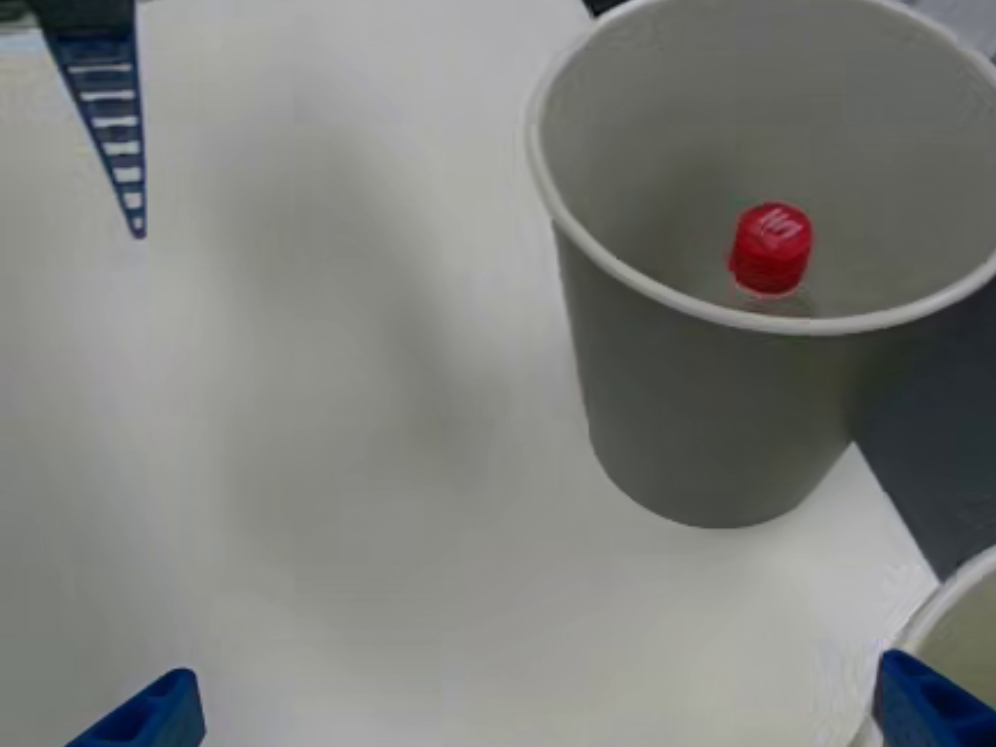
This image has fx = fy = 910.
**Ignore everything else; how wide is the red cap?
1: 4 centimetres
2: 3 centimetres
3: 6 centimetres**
2

